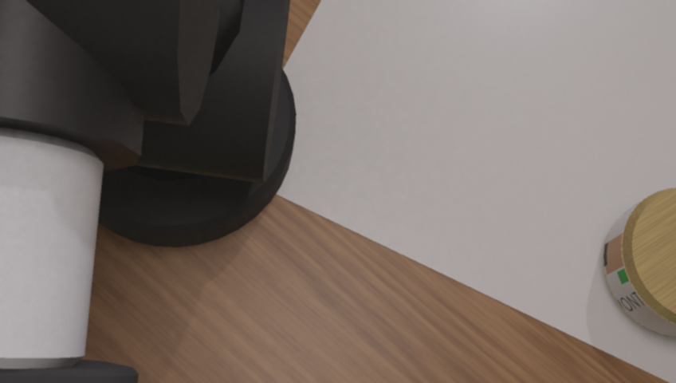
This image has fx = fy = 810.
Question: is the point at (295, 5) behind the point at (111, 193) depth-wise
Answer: Yes.

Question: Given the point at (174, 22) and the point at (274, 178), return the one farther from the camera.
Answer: The point at (274, 178).

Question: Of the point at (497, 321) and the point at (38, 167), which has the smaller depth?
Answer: The point at (38, 167).

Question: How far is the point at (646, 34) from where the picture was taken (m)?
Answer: 0.554 metres.

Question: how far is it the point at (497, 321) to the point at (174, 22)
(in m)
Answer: 0.319 metres.

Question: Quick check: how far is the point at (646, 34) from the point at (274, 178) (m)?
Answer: 0.282 metres.

